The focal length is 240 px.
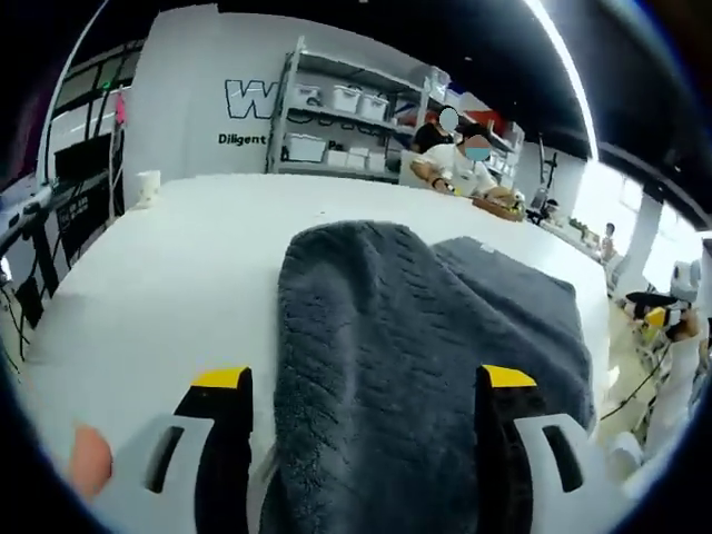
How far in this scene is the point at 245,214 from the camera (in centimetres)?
41.8

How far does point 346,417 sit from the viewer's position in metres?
0.115

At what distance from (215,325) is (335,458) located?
14.5 centimetres

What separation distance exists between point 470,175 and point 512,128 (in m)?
3.944

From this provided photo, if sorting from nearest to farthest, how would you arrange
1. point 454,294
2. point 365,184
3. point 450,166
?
1. point 454,294
2. point 365,184
3. point 450,166

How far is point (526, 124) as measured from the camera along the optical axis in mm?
3544

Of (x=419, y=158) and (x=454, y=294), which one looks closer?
(x=454, y=294)

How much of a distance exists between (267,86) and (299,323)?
273.9 cm

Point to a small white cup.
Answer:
(146, 187)

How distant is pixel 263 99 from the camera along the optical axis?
74.39 inches

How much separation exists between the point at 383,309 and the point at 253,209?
379mm

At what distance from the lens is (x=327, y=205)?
569 millimetres

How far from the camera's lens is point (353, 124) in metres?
2.547

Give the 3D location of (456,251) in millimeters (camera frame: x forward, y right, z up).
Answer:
(422, 183, 28)

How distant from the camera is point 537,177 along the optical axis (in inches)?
166.34

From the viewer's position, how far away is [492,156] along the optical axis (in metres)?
3.334

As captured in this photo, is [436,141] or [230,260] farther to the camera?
[436,141]

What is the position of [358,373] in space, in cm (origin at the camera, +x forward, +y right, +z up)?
(15.2, -0.1, -7.4)
